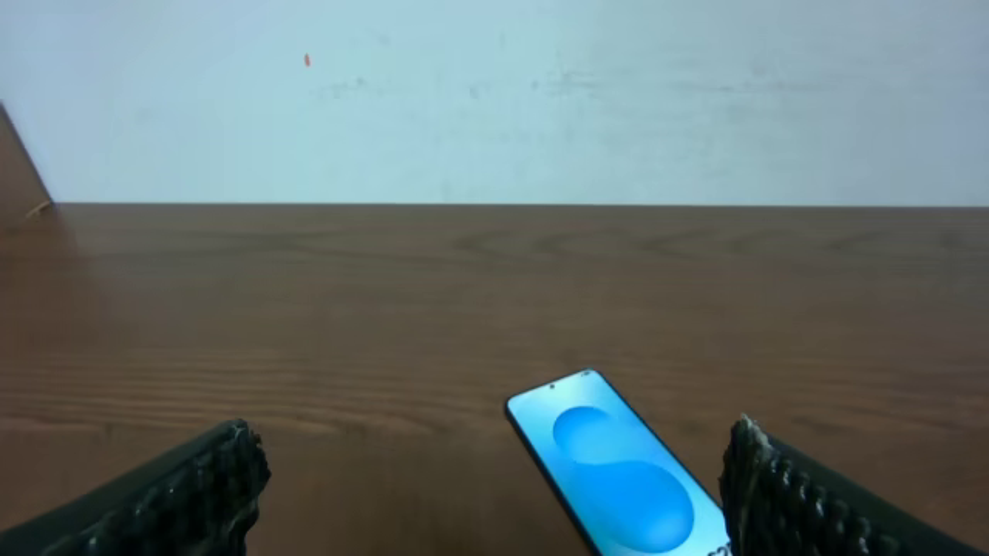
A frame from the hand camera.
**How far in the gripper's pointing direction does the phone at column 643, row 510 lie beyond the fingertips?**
approx. 11.6 cm

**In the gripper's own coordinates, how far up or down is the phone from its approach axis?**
down by 15.8 cm

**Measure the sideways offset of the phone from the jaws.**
right by 7.9 cm

